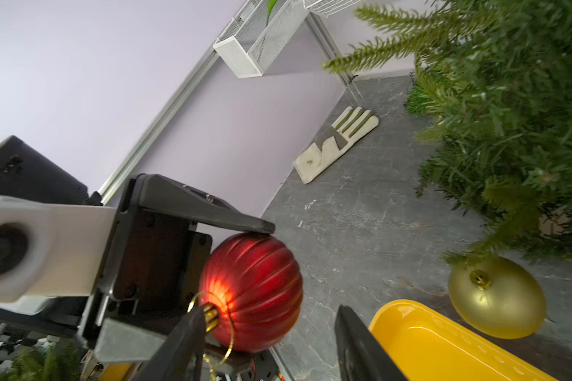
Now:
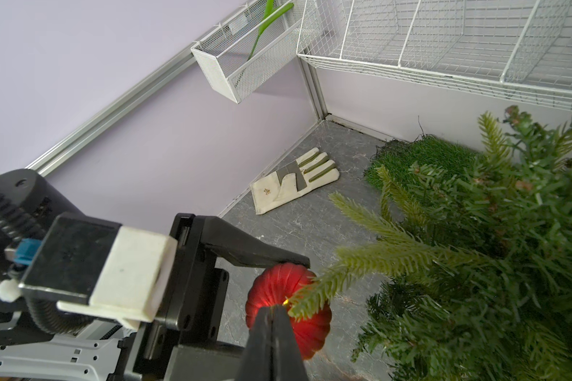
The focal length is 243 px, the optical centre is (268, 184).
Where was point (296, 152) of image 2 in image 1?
[330, 119]
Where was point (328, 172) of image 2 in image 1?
[367, 121]
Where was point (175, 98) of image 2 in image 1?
[209, 95]
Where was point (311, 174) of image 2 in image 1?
[350, 130]
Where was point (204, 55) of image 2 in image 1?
[224, 43]
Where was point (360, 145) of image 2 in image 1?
[394, 87]
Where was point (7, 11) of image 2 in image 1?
[76, 56]
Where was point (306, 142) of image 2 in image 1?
[338, 107]
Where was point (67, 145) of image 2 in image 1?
[132, 154]
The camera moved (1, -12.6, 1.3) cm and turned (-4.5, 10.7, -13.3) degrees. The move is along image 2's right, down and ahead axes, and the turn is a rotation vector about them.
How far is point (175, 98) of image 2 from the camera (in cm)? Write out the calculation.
In image 1: (209, 95)
Lens distortion: small, but non-square pixels can throw off triangulation
Depth by eye ≈ 59.5 cm
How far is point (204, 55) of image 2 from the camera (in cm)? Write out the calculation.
In image 1: (224, 43)
Lens distortion: small, but non-square pixels can throw off triangulation
Depth by eye ≈ 50.7 cm
